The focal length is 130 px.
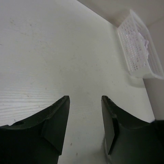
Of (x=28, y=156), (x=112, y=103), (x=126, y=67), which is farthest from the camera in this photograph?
(x=126, y=67)

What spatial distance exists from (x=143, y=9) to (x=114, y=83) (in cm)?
44.4

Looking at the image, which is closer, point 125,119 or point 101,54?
point 125,119

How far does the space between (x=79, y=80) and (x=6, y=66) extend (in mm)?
186

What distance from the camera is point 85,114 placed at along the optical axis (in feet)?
1.156

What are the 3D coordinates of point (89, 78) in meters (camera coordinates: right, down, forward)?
(0.023, -0.010, 0.411)

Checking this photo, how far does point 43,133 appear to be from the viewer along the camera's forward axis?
7.5cm

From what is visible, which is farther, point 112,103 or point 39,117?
point 112,103

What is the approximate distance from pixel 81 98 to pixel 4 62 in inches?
7.67

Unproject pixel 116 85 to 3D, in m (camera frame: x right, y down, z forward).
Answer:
(0.134, 0.015, 0.512)

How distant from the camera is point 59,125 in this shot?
0.110 metres

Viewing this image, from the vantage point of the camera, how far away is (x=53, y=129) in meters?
0.095

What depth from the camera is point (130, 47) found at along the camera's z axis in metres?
0.635

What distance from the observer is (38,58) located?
309 mm

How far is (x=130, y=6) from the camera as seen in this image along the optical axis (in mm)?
622

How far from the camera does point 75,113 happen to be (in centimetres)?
33.1

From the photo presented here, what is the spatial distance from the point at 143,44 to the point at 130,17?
0.195 meters
